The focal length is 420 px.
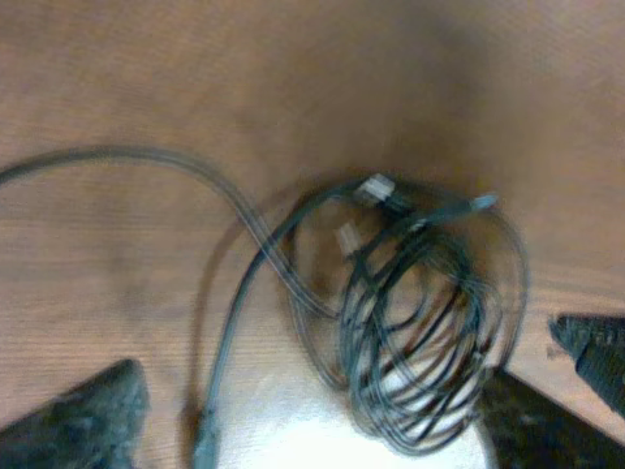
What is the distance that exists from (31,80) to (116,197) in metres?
0.049

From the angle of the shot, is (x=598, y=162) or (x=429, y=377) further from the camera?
(x=598, y=162)

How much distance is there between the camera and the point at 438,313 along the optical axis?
9.81 inches

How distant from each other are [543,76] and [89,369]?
309 mm

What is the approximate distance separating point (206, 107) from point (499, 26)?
7.50 inches

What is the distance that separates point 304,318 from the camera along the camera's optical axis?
0.685 feet

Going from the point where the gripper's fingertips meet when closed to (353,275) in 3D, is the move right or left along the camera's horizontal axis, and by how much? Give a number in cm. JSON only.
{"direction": "right", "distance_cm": 2.1}

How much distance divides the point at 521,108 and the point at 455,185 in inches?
3.00

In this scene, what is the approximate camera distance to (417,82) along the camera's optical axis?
229mm

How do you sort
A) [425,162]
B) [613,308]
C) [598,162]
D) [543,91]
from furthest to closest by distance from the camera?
[613,308] → [598,162] → [543,91] → [425,162]

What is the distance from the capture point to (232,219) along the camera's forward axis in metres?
0.188

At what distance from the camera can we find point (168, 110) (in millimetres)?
173

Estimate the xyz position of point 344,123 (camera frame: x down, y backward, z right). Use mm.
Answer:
(-55, -211, 16)

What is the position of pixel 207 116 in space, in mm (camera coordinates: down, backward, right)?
(-50, -181, -44)

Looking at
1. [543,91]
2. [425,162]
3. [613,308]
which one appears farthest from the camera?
[613,308]

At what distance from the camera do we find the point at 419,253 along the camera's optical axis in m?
0.238

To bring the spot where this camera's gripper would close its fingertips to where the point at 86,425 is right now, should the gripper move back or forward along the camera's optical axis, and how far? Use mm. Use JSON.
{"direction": "back", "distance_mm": 26}

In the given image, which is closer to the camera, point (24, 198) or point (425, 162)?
point (24, 198)

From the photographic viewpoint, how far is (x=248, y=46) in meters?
0.186

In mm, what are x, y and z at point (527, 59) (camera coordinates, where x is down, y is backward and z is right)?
(-113, -268, 139)

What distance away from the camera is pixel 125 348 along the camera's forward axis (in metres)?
0.172

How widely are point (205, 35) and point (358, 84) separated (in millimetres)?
77

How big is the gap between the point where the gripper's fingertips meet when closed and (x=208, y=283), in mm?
103

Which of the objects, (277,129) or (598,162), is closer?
(277,129)

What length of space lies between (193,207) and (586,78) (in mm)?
293

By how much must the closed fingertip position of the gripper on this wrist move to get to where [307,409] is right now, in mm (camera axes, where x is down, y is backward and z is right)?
(55, -118, -3)

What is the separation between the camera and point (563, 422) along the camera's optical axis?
0.068 metres
